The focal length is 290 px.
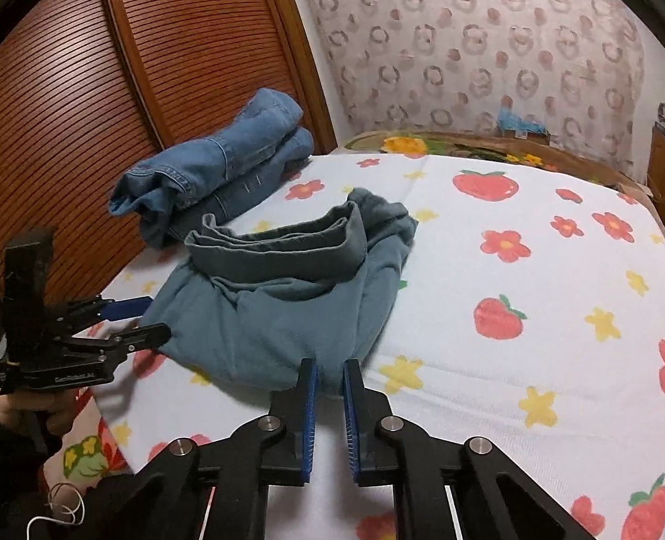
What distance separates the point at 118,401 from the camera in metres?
0.182

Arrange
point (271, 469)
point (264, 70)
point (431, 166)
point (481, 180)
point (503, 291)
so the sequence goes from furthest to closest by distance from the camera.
point (264, 70)
point (431, 166)
point (481, 180)
point (503, 291)
point (271, 469)

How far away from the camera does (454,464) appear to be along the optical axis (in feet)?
0.205

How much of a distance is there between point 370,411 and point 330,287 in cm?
11.8

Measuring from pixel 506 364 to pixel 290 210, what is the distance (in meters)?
0.285

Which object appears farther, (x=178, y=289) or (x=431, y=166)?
(x=431, y=166)

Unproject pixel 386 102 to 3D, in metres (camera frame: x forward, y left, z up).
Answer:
(1.841, -0.386, 1.212)

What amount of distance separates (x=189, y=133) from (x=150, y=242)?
624mm

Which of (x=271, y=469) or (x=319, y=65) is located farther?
(x=319, y=65)

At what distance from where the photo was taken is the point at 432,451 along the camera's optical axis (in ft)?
0.209

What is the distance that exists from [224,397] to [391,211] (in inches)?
7.20

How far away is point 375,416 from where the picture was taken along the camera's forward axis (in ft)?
0.277

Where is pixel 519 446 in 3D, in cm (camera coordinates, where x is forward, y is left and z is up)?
(10.8, -9.8, -8.8)

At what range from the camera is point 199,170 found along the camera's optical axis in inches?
11.15

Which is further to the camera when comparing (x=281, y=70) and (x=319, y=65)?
(x=319, y=65)

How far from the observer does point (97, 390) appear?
0.629 ft

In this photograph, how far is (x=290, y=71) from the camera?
1.063 meters

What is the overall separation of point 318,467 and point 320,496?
0.017m

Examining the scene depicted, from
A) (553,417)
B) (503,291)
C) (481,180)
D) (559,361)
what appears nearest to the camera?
(553,417)

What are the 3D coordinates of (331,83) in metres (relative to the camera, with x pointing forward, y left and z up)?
(1.926, 0.003, 1.445)

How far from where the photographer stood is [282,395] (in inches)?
3.77

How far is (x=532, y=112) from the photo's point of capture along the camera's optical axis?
50.98 inches

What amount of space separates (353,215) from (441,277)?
0.080 m
